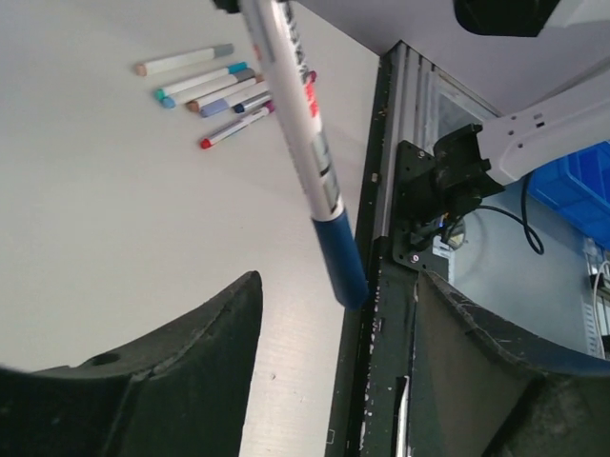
Q: Check whether the distance from the camera to the blue cap seen at (339, 256) is below 5 cm. Write 1 for yes and 0 for no.
A: 0
Q: Assess if point (534, 262) is at a larger distance from the camera than point (259, 29). Write 1 for yes and 0 for no.
A: 1
Q: Need to know if point (485, 154) is further from the camera than point (494, 263). Write 1 for yes and 0 for no.
A: 0
Q: Please determine how far apart the blue cap seen at (339, 256) and point (534, 262) are. Use a full sentence.
A: As the crow flies, the blue cap seen at (339, 256) to point (534, 262) is 68.1 cm.
Q: At what distance from the camera does point (168, 370) appear? Use a full sentence.
A: Point (168, 370) has a depth from the camera of 7.0 cm.
Q: Find the depth of point (294, 429). Use a full sentence.
A: Measured from the camera, point (294, 429) is 39.7 cm away.
Q: I'm wondering how far point (259, 29) is from point (168, 370). Use a full sentence.
A: Point (168, 370) and point (259, 29) sit about 6.7 cm from each other.
Q: Depth reading at point (207, 113)? Use a full sentence.
A: From where the picture was taken, point (207, 113) is about 45.9 cm away.
